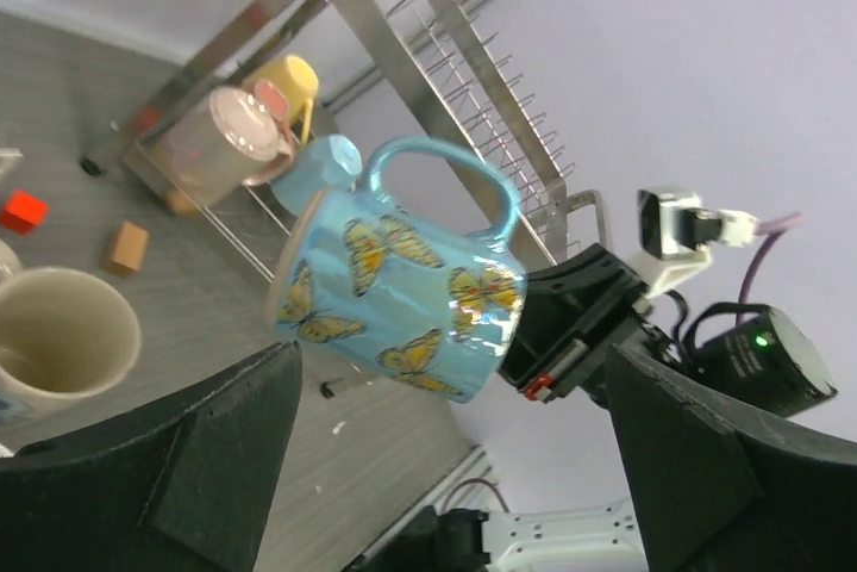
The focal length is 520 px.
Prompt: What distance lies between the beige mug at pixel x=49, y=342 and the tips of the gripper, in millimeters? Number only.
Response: 424

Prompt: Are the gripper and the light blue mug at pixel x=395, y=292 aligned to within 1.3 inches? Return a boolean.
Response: false

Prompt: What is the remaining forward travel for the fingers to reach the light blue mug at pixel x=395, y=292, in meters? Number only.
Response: 0.077

